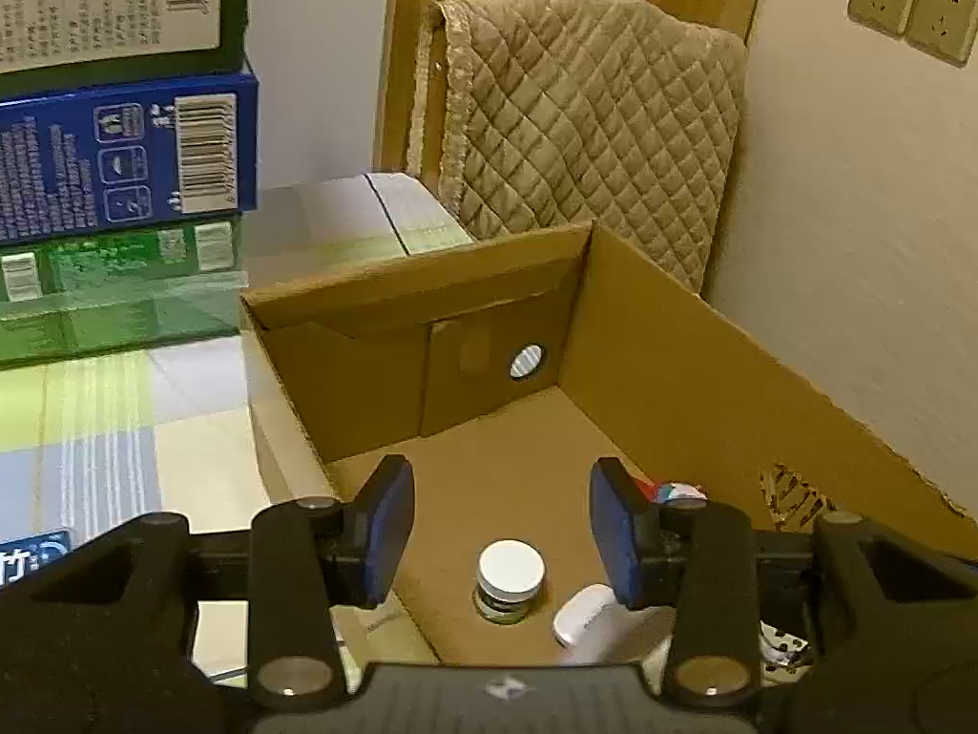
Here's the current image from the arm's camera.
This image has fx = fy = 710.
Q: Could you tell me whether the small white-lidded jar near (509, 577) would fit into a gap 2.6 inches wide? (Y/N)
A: Y.
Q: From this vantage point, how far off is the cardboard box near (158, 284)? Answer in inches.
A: Estimated at 16.5 inches.
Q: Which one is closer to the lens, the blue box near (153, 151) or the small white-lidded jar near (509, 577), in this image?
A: Pretty sure it's the small white-lidded jar.
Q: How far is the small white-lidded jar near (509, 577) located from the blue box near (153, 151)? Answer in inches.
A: Close to 12.0 inches.
